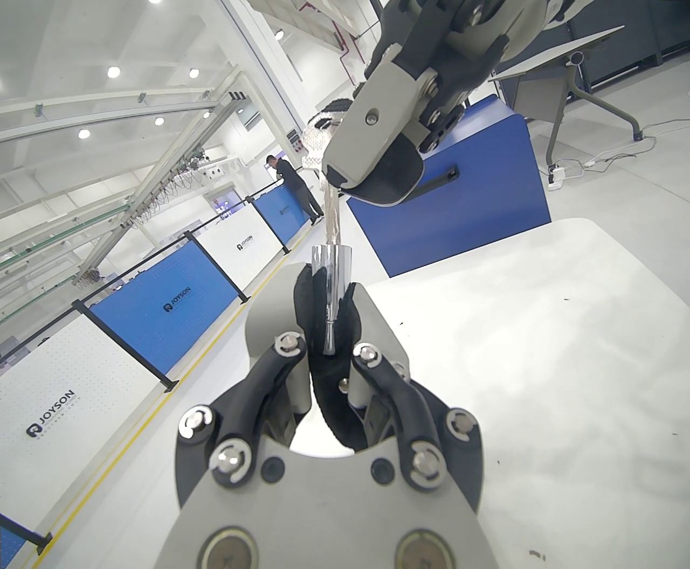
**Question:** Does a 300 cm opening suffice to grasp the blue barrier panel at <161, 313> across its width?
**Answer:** Yes.

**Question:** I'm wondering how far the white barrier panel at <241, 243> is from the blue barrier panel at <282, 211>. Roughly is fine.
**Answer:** 119 cm.

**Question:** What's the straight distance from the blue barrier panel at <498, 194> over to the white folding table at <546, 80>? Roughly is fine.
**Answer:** 229 cm.

